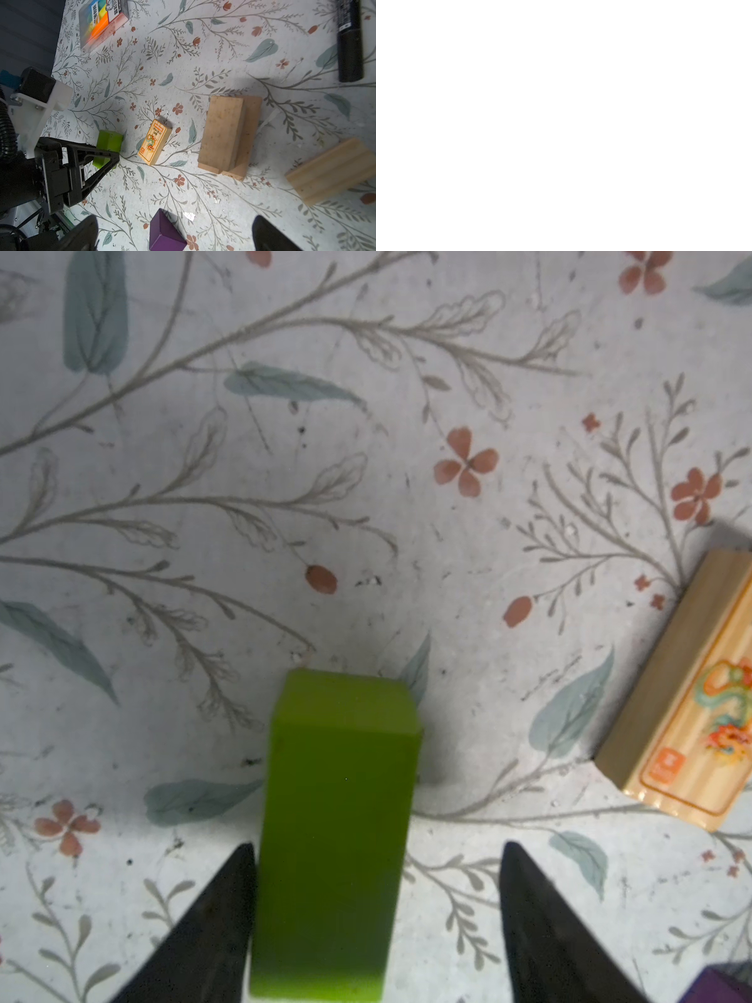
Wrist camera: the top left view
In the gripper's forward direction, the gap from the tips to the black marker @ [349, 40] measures 89 millimetres.
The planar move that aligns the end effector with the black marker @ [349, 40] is 151 millimetres right and 95 millimetres up.
